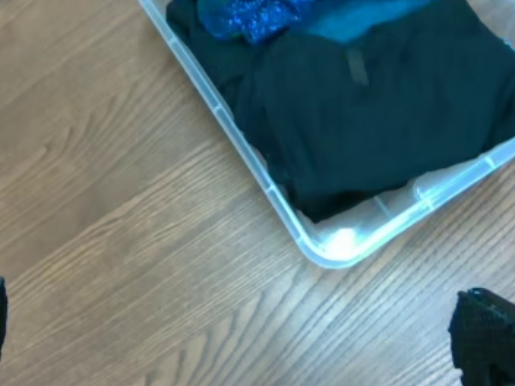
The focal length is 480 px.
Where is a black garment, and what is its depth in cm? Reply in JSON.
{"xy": [366, 113], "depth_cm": 34.9}
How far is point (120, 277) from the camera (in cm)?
48.5
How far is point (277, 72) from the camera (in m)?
0.370
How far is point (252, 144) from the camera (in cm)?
37.1
